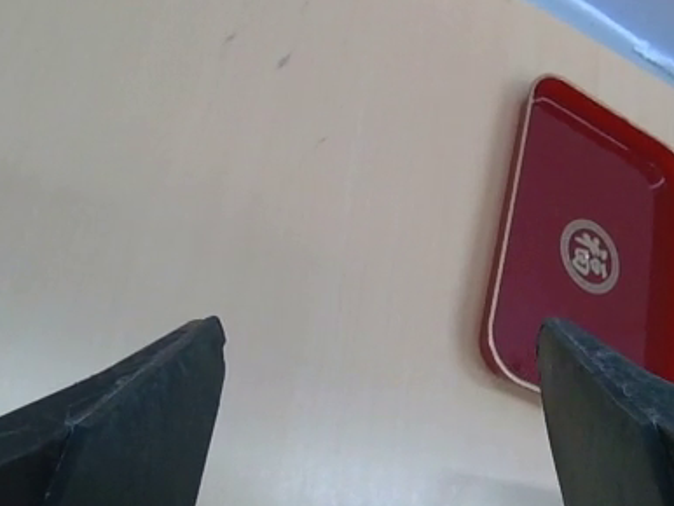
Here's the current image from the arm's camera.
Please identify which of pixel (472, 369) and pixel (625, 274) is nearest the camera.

Pixel (472, 369)

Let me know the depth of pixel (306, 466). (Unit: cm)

34.8 cm

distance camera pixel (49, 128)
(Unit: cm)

35.0 cm

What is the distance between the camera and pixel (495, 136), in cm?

47.3 cm

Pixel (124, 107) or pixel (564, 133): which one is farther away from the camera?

Pixel (564, 133)

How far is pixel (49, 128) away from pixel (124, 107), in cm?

3.9 cm

